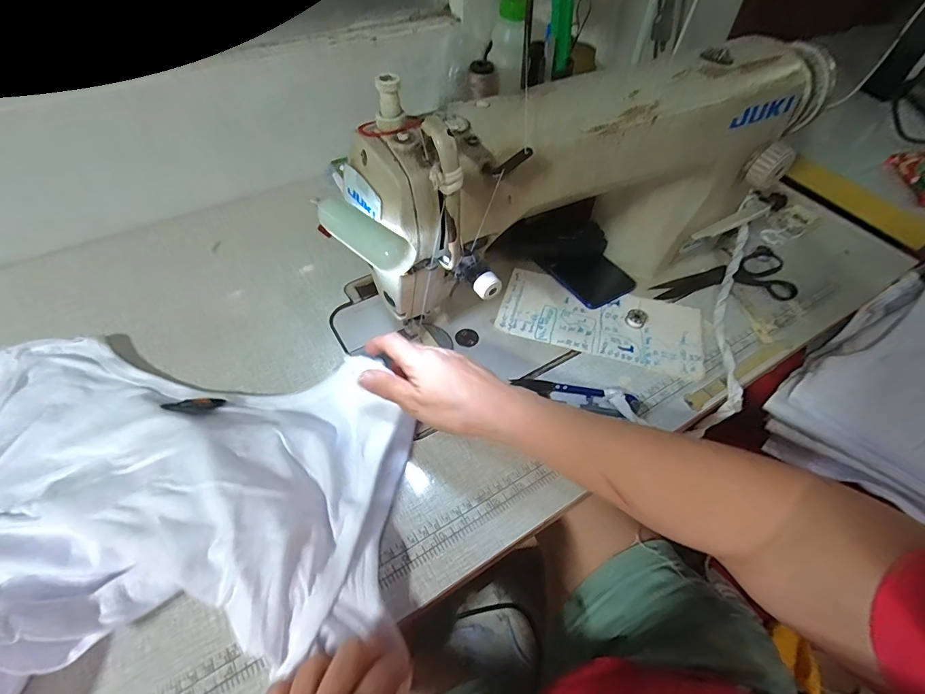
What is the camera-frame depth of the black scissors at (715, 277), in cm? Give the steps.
Edge pixels: (650, 288), (797, 287)
Actual size across the view ≈ 17.5 cm
Size in pixels = √((797 − 650)² + (288 − 287)²) = 147 px
Focal length ≈ 430 px
Depth = focal length × actual size / size in pixels = 430 × 17.5 / 147 = 51.2 cm
